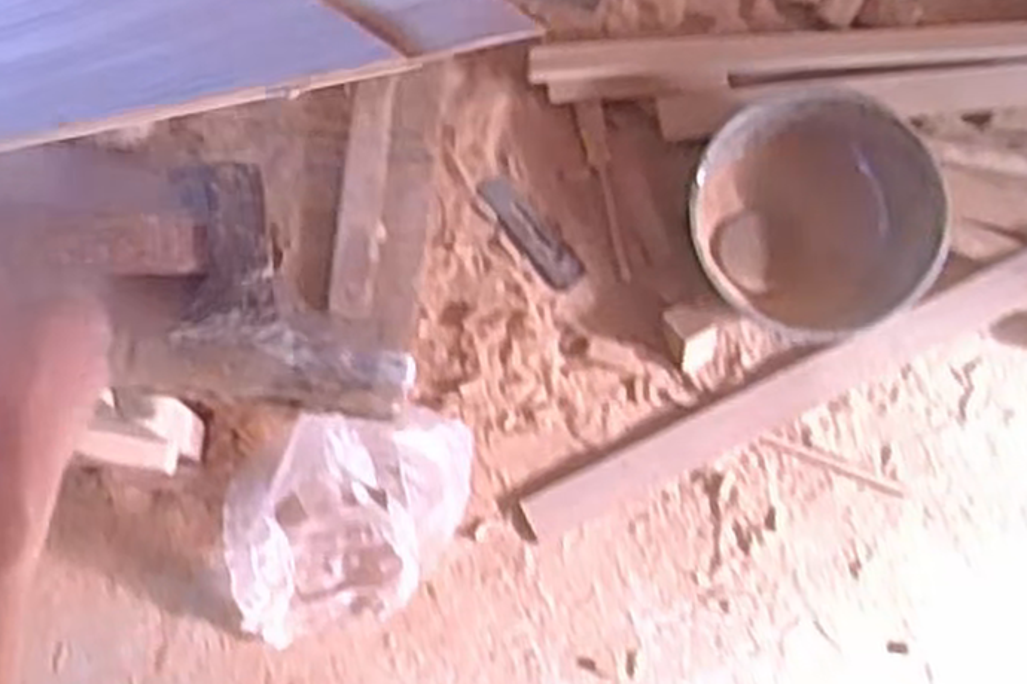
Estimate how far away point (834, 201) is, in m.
1.278
